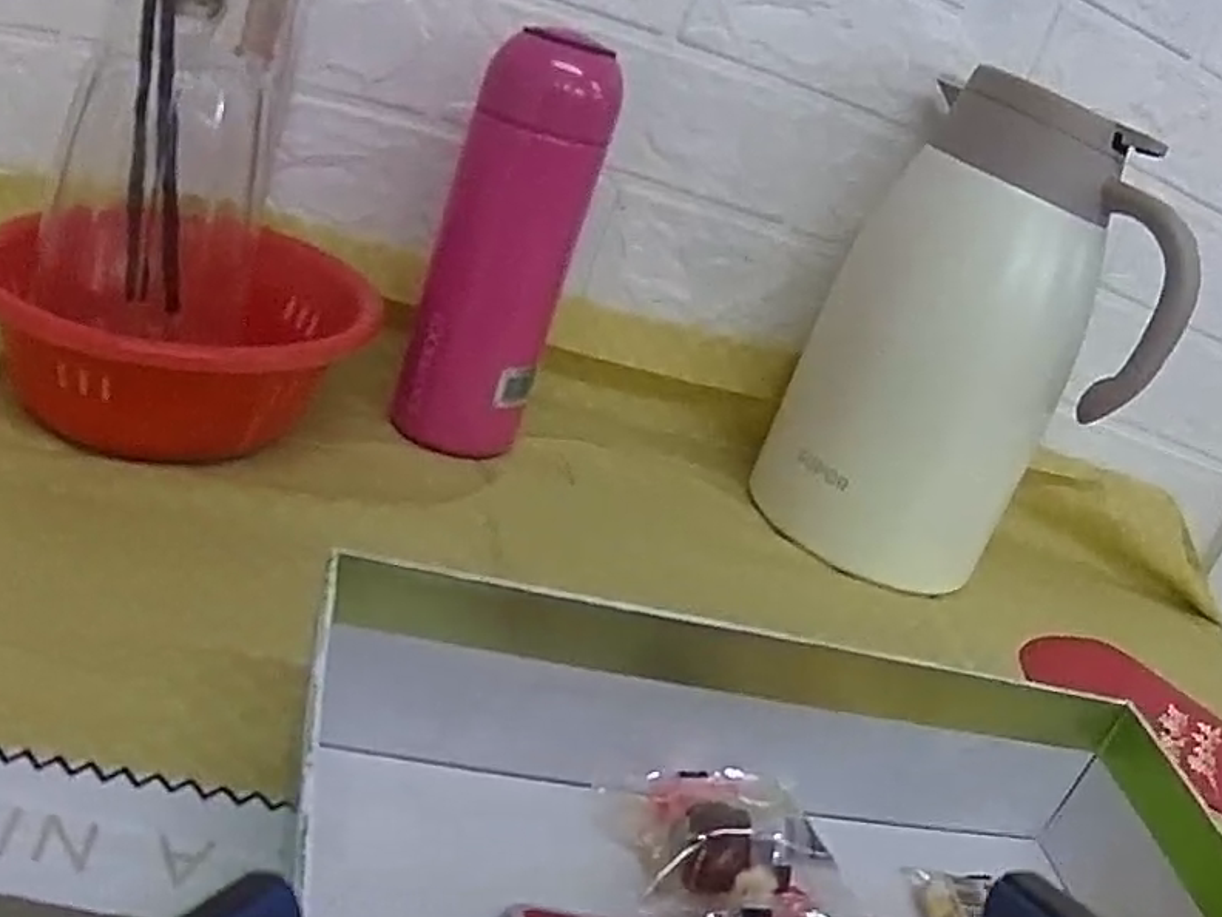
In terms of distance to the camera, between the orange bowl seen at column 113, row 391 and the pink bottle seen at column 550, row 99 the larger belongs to the pink bottle.
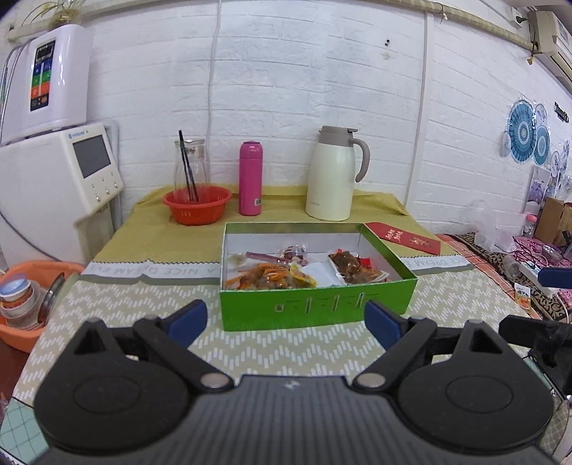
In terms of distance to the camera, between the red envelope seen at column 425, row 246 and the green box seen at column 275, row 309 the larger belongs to the red envelope.
